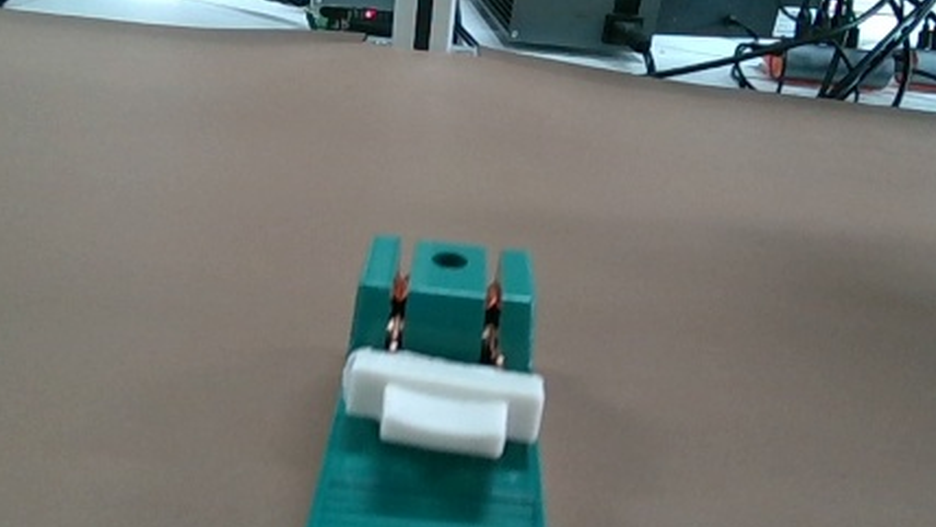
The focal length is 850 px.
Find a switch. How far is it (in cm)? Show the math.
Pixel: (423, 501)
Endpoints: (320, 474), (542, 497)
Apparent size = √((542 − 320)² + (497 − 474)²) = 223 px
Physical size ≈ 4.0 cm
Distance from the camera = focal length × physical size / apparent size = 850 × 4.0 / 223 = 15.2 cm
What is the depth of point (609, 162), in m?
0.424
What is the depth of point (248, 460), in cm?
20.0
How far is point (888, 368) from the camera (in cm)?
27.0
